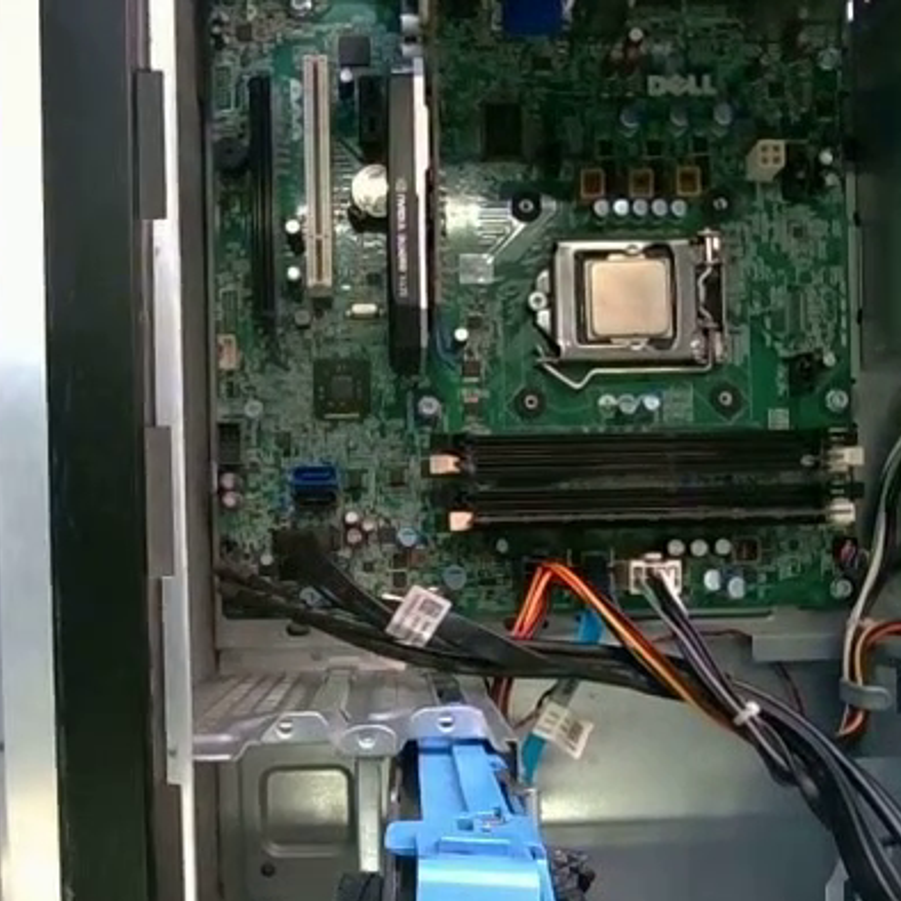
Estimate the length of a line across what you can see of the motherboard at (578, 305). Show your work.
Physical size ≈ 24.3 cm
Endpoints: (214, 310), (852, 302)
Apparent size = sqrt((852 - 214)^2 + (310 - 302)^2) = 638 px
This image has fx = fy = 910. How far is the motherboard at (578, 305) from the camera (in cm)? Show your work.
Distance = focal length * physical size / apparent size = 910 * 24.3 / 638 = 34.7 cm
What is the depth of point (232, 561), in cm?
33.6
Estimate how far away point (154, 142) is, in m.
0.19
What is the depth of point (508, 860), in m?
0.13
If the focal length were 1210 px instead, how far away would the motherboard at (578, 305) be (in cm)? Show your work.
Distance = focal length * physical size / apparent size = 1210 * 24.3 / 638 = 46.1 cm
